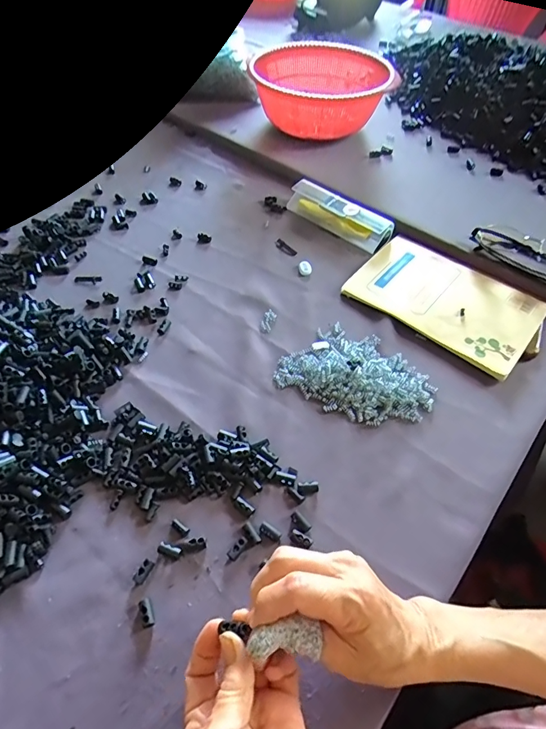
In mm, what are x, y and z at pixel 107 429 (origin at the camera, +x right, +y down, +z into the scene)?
(-158, 62, 412)

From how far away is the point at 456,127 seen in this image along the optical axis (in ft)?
2.513

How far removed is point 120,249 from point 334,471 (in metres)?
0.412

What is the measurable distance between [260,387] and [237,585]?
185mm

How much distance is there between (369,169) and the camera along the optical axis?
71.2 cm

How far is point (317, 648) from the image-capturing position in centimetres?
25.0

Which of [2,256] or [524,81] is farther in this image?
[524,81]

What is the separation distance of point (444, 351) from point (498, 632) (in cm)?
27.6

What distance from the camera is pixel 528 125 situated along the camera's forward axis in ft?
2.322

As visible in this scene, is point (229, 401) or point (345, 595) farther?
point (229, 401)

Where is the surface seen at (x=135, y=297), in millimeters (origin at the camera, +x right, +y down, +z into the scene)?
(-168, -81, 525)

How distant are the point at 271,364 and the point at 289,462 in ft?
0.377

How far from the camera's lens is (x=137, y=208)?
0.640 meters

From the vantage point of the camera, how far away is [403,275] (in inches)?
20.96

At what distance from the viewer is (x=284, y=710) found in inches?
10.15

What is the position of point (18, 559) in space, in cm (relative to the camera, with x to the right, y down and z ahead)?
(-19.9, 15.2, 33.7)

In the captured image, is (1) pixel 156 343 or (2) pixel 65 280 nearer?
(1) pixel 156 343

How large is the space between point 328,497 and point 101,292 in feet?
1.192

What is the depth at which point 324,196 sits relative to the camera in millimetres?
618

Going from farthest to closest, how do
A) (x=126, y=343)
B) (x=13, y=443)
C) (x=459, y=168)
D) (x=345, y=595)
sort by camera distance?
(x=459, y=168), (x=126, y=343), (x=13, y=443), (x=345, y=595)

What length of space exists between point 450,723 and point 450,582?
123 millimetres

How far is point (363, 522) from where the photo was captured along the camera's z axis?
36.6 cm

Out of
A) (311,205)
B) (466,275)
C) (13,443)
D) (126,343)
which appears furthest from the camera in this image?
(311,205)
